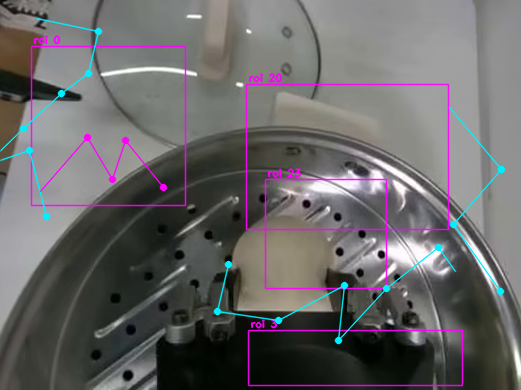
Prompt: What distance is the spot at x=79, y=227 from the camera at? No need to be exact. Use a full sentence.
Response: The distance from the camera to the spot at x=79, y=227 is 24 centimeters.

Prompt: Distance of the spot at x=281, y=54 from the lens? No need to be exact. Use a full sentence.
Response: From the lens, the spot at x=281, y=54 is about 45 centimeters away.

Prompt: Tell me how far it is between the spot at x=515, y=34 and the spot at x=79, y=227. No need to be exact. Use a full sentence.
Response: The actual distance between the spot at x=515, y=34 and the spot at x=79, y=227 is close to 59 centimeters.

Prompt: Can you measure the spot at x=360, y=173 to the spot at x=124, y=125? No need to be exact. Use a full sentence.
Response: distance from the spot at x=360, y=173 to the spot at x=124, y=125 is roughly 27 centimeters

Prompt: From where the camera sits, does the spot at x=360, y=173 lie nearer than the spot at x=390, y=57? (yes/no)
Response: Yes.

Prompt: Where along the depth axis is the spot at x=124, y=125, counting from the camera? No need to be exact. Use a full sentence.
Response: Seen from the camera, the spot at x=124, y=125 lies at a depth of 39 centimeters.

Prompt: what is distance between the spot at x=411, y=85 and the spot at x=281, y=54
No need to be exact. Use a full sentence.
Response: Taking depth into account, the spot at x=411, y=85 and the spot at x=281, y=54 are 19 centimeters apart.

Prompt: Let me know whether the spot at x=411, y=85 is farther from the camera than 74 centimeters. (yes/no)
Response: No.

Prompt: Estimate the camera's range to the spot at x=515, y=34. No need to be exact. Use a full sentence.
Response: The spot at x=515, y=34 appears at a camera distance of 48 centimeters.

